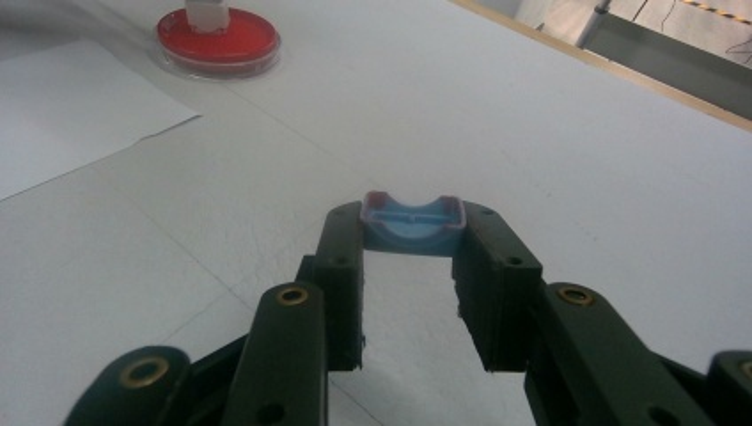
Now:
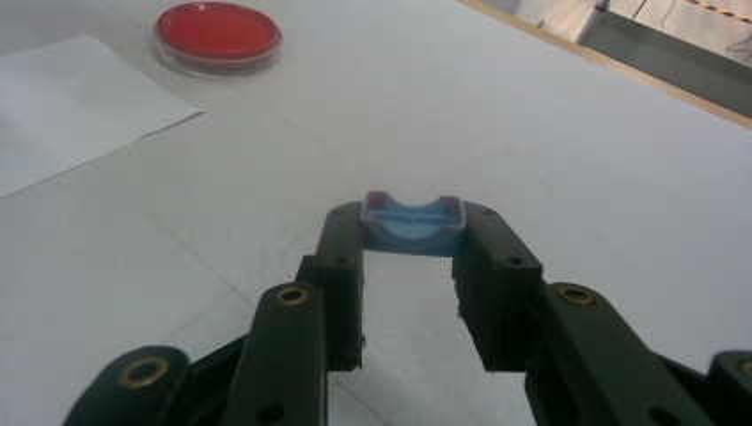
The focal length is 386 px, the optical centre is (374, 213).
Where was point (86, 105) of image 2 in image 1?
[85, 109]
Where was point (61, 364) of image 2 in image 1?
[58, 365]
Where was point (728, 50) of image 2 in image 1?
[728, 52]
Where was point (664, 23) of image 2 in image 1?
[664, 25]
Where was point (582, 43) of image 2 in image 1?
[582, 46]
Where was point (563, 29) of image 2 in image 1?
[563, 31]
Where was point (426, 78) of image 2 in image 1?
[424, 81]
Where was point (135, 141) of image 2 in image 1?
[134, 143]
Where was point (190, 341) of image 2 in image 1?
[187, 342]
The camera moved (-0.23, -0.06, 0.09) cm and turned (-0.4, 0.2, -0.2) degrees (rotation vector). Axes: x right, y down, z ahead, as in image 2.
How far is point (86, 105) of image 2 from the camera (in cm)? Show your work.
In image 1: (85, 109)
Lens distortion: small
With the camera's turn undone = (85, 109) rotated by (0.4, -0.2, 0.2) degrees = (83, 105)
Shift in x = 83 - 86 = -3 px, too small to triangulate
Estimated depth ~ 20.0 cm
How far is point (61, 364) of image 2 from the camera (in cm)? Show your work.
In image 1: (58, 365)
Lens distortion: small
With the camera's turn undone = (58, 365) rotated by (0.4, -0.2, 0.2) degrees = (56, 361)
Shift in x = 56 - 61 = -5 px, too small to triangulate
Estimated depth ~ 12.0 cm
